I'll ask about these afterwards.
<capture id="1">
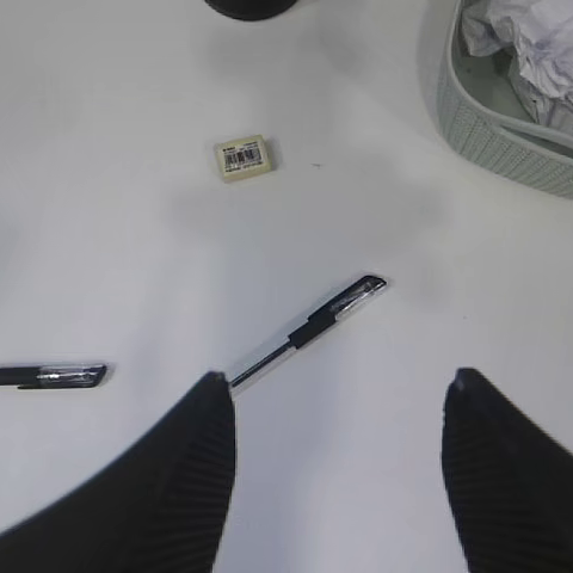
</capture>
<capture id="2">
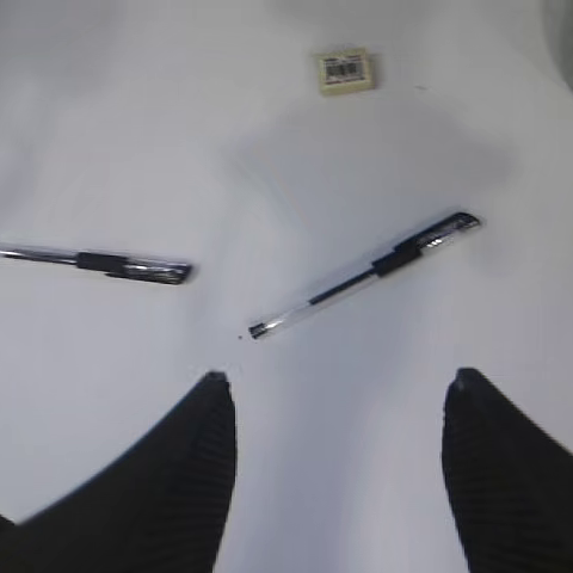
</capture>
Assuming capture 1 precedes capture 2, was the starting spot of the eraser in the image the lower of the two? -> yes
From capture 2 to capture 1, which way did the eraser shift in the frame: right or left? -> left
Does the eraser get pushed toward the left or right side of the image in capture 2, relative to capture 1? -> right
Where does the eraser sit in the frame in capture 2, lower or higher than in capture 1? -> higher
